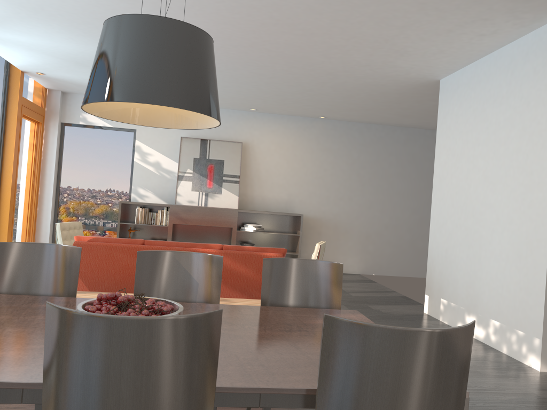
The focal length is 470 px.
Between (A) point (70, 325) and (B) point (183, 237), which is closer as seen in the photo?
(A) point (70, 325)

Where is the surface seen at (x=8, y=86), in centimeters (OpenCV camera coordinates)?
(-423, -183, 756)

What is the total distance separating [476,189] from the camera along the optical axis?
17.5 ft

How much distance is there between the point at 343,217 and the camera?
9809mm

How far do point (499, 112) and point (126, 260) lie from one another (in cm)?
412

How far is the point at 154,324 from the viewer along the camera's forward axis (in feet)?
3.90

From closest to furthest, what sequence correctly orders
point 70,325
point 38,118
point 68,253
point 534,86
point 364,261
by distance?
1. point 70,325
2. point 68,253
3. point 534,86
4. point 38,118
5. point 364,261

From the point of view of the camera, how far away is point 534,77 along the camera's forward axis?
178 inches

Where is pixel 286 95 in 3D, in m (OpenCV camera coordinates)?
(0.22, -1.77, 7.94)

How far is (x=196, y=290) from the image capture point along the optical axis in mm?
2718

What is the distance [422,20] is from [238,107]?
16.9ft

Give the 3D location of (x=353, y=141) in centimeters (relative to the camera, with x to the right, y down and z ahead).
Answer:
(166, -123, 984)

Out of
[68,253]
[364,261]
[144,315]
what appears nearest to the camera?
[144,315]

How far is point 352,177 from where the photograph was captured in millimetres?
9835

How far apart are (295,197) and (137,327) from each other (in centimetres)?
854

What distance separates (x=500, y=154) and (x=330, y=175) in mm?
4975

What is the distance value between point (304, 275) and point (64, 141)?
7.74m

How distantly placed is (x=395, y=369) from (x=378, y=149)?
8960 millimetres

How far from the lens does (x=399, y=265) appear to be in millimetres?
9972

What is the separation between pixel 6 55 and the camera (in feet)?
22.3

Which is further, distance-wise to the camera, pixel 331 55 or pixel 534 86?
pixel 331 55

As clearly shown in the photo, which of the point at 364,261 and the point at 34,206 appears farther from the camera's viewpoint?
the point at 364,261

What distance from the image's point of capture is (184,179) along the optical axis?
29.8 ft
